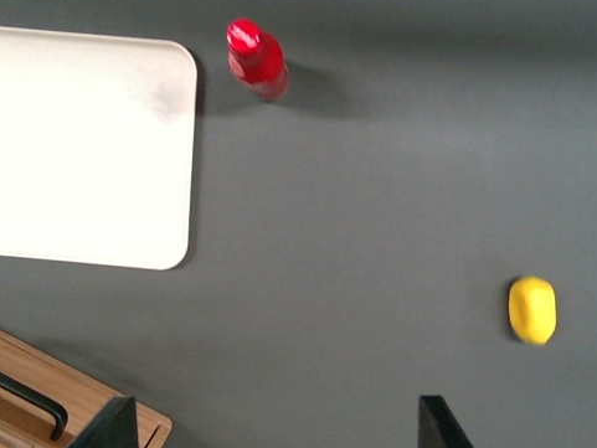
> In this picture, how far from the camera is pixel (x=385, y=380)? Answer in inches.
23.8 in.
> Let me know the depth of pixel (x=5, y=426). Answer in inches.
18.1 in.
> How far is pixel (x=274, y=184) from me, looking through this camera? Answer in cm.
58.0 cm.
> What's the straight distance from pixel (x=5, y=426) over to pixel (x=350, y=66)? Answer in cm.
52.7 cm.
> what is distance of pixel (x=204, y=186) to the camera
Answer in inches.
22.9 in.
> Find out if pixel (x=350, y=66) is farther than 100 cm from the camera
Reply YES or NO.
NO.
